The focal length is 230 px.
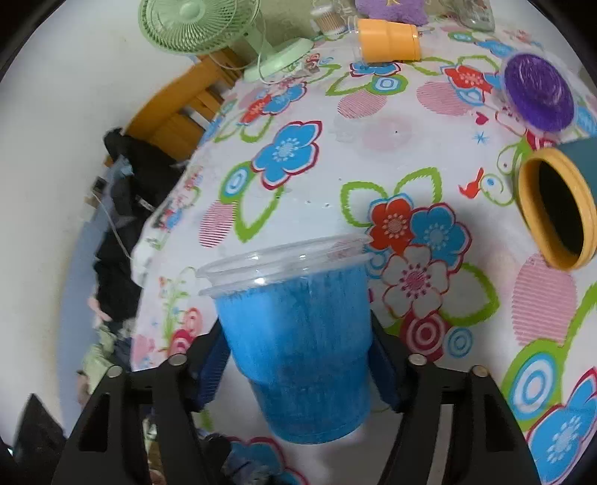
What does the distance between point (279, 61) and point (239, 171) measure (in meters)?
0.288

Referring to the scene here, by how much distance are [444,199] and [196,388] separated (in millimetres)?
165

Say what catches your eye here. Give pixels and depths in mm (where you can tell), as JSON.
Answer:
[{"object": "purple-lined cup", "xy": [537, 93]}, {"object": "flowered tablecloth", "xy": [336, 157], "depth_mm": 182}, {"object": "orange cup", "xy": [388, 41]}]

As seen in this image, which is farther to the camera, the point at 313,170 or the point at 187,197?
the point at 187,197

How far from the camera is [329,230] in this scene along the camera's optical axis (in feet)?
0.526

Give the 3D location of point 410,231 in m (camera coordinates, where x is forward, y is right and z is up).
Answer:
(0.131, 0.071, 0.015)

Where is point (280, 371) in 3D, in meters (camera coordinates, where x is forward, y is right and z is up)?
(0.072, -0.006, -0.040)

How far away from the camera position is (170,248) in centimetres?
27.2

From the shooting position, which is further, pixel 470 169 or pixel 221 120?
pixel 221 120

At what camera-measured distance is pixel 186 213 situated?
0.281 metres

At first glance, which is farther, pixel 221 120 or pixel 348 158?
pixel 221 120

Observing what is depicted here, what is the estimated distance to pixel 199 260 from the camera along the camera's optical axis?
0.228 meters

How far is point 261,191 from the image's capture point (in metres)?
0.214

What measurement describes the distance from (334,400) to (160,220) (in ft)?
1.833

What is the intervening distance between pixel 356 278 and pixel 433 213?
0.291ft

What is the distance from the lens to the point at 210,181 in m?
0.278

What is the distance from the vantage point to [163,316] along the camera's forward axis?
233mm

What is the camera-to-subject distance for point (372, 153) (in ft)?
0.538
